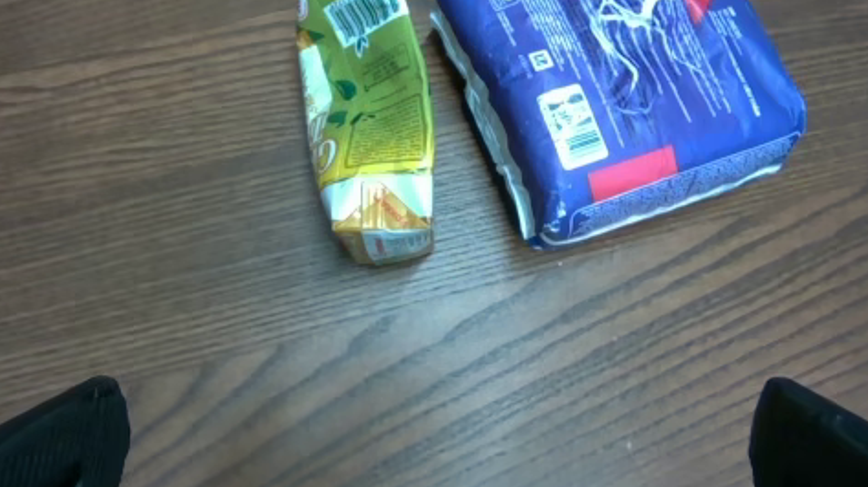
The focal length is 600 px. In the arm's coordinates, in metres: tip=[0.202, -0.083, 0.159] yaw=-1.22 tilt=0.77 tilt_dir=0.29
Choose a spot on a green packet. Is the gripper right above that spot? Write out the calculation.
Green packet: at (363, 70)
Where the gripper would land: (401, 397)
Error right in the picture ~ -0.019 m
Error up in the picture ~ 0.125 m
Picture right, in the arm's axes = (cos(yaw), sin(yaw)) = (cos(-1.22), sin(-1.22)) = (0.344, -0.939)
Picture up, in the arm's axes = (-sin(yaw), cos(yaw)) = (0.939, 0.344)
Move = error right * picture right + error up * picture up = -0.019 * (0.344, -0.939) + 0.125 * (0.939, 0.344) = (0.111, 0.061) m
Goal = tip + move = (0.202, -0.083) + (0.111, 0.061) = (0.313, -0.022) m
Distance to move = sqrt(0.111**2 + 0.061**2) = 0.127 m
Lined up (within 0.02 m)? 0.127 >= 0.02, so no
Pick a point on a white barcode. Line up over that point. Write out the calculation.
White barcode: at (566, 110)
Where the gripper would land: (401, 397)
Error right in the picture ~ 0.061 m
Error up in the picture ~ 0.110 m
Picture right, in the arm's axes = (cos(yaw), sin(yaw)) = (cos(-1.22), sin(-1.22)) = (0.344, -0.939)
Picture up, in the arm's axes = (-sin(yaw), cos(yaw)) = (0.939, 0.344)
Move = error right * picture right + error up * picture up = 0.061 * (0.344, -0.939) + 0.110 * (0.939, 0.344) = (0.124, -0.019) m
Goal = tip + move = (0.202, -0.083) + (0.124, -0.019) = (0.326, -0.102) m
Distance to move = sqrt(0.124**2 + (-0.019)**2) = 0.125 m
Lined up before the move (within 0.02 m)? 0.125 >= 0.02, so no
